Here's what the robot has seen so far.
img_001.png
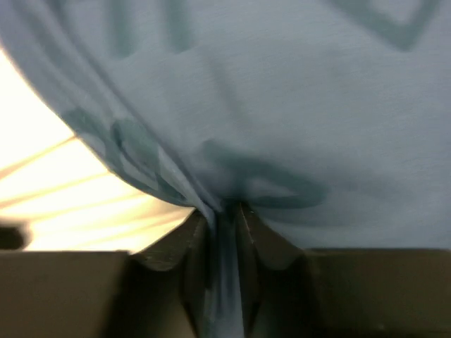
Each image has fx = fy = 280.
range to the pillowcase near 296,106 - 5 inches
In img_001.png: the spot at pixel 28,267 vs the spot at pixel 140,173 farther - the spot at pixel 140,173
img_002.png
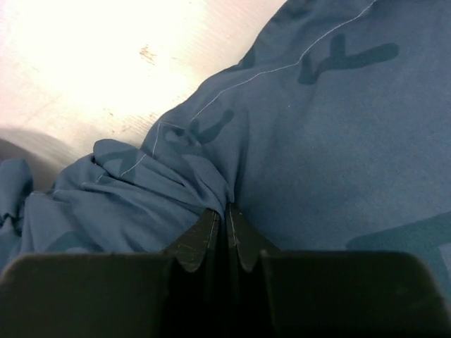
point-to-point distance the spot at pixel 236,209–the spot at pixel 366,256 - 4 inches
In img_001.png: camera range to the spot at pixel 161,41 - 5 inches
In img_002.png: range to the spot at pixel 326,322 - 1 inch
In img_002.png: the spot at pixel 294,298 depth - 1 inch
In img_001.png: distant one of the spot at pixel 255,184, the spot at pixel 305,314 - the spot at pixel 255,184
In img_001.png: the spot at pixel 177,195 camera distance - 5 inches
